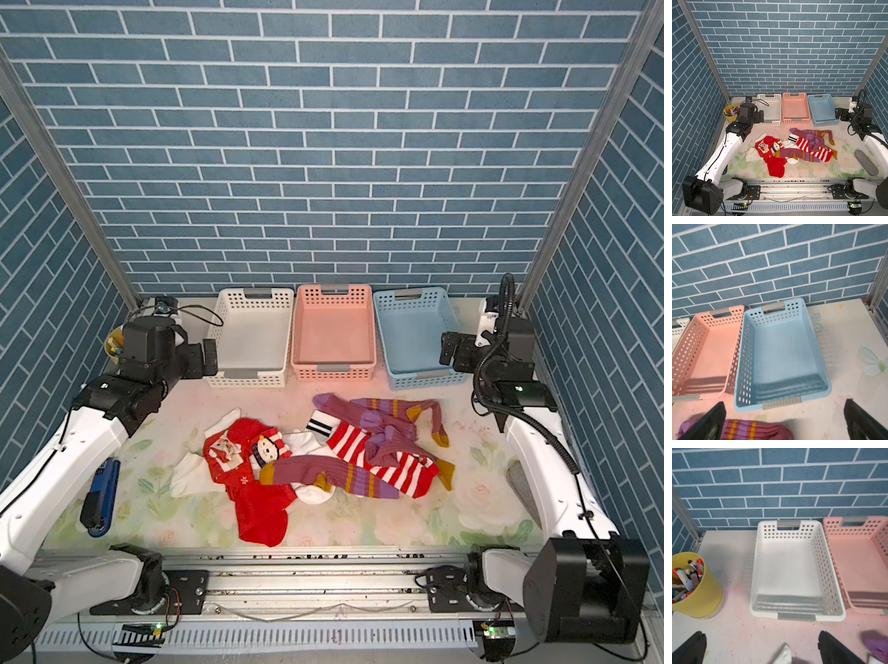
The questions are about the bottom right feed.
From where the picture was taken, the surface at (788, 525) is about 17.2 inches away.
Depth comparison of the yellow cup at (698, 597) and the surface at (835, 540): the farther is the surface at (835, 540).
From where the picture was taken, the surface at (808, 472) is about 15.3 inches away.
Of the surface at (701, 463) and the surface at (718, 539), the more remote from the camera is the surface at (718, 539).
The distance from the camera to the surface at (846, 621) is 13.5 inches.
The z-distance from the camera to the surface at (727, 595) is 13.9 inches.
